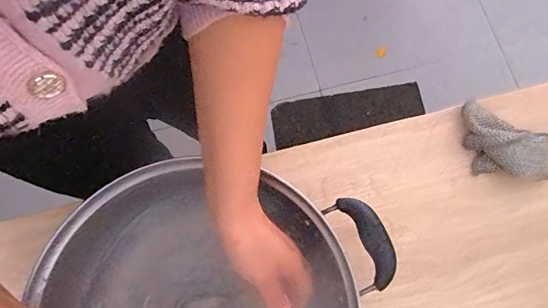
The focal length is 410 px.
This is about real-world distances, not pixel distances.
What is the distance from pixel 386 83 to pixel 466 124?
833mm

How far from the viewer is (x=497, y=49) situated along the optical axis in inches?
48.47

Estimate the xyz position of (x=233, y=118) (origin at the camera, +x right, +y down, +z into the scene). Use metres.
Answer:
(-0.030, -0.027, 0.313)

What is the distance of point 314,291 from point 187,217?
138mm

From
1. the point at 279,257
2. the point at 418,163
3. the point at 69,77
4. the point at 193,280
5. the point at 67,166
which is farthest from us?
the point at 67,166

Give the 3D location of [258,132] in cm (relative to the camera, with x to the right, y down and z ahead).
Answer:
(-1.2, -1.7, 31.9)

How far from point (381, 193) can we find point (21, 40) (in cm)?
34.5

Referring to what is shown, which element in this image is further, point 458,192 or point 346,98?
point 346,98

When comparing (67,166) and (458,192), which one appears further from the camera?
(67,166)

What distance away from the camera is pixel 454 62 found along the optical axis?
4.053 ft

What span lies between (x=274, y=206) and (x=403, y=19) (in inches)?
43.32

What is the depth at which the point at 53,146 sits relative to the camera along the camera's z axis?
1.764ft

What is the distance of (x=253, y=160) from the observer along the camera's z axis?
324 mm

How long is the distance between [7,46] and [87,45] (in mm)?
35

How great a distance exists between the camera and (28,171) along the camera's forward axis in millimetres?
513

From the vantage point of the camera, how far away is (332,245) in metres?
0.346

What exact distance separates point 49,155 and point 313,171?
339 millimetres

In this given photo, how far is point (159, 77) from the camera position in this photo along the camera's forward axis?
613mm

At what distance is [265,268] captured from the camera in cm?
33.2

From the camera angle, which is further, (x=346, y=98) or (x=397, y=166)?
(x=346, y=98)

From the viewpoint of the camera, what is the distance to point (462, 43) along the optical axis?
1.247 m

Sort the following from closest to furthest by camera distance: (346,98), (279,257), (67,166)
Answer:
(279,257)
(67,166)
(346,98)

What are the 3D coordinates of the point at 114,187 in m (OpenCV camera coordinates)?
(-0.144, 0.030, 0.379)
